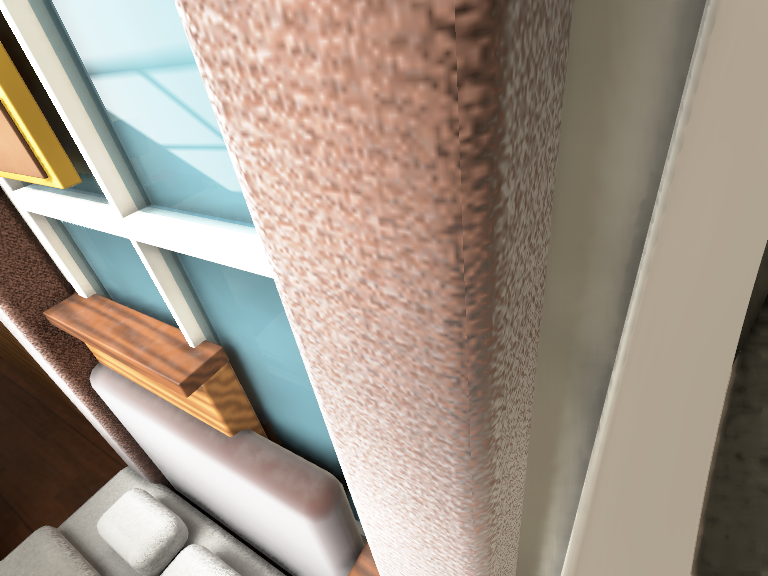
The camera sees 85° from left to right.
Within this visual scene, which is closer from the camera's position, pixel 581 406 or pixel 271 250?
pixel 271 250

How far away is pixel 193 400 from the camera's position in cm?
108.7

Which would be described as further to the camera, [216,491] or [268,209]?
[216,491]

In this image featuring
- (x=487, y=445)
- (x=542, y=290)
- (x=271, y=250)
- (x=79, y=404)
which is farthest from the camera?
(x=79, y=404)

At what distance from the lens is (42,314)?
1.260 metres

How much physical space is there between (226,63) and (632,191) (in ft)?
1.133

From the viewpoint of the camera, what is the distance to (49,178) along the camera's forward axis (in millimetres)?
843

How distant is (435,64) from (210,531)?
5.850ft

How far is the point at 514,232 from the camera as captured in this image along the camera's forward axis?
0.257 metres

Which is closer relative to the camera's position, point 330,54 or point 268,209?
point 330,54

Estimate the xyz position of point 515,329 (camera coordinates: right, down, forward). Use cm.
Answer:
(10.0, 3.1, 31.9)

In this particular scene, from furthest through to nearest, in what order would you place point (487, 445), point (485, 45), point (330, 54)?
point (487, 445) > point (330, 54) > point (485, 45)

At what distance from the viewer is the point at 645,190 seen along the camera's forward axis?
0.374 meters

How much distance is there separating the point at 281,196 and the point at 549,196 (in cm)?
20.0

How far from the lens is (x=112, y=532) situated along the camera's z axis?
1415mm

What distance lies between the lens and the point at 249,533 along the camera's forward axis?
1447mm

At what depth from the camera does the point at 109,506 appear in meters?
1.654

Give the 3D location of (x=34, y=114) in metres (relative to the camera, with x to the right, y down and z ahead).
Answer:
(-0.643, -0.319, 0.775)

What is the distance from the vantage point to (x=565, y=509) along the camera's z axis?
71.1cm

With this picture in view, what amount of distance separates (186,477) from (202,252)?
3.622ft

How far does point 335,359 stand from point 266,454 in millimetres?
807

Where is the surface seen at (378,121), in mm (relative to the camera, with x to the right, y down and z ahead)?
(-3, -82, 209)

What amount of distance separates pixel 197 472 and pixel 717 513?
1.334m
